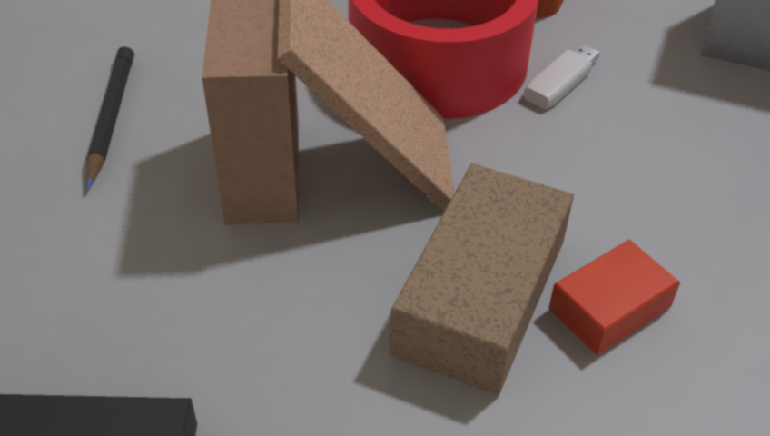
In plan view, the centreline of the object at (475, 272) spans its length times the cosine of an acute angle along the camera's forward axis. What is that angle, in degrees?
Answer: 23
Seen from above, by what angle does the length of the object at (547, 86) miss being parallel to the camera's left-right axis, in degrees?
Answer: 51
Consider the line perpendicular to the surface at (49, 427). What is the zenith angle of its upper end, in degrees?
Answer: 0
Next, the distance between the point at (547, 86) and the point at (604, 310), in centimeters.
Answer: 15.1
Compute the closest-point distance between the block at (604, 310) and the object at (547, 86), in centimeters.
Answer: 10.5
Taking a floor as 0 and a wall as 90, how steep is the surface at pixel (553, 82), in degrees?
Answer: 0
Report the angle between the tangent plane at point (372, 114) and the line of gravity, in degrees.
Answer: 38
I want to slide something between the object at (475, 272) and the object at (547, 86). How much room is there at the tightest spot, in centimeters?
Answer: 8.4
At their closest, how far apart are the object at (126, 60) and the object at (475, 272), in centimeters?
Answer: 16.3
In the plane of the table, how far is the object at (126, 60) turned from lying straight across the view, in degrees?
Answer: 89
